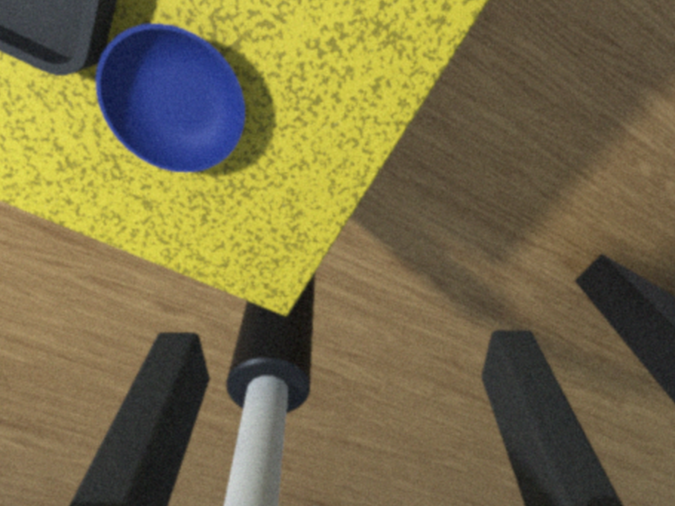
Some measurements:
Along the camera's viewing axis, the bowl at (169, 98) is 0.331 m out.
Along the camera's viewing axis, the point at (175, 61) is 0.318 m out.
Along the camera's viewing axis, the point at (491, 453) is 1.787 m out.
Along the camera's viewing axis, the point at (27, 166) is 0.361 m out.
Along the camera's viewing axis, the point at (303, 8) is 0.304 m out.
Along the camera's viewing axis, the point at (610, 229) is 1.240 m out.
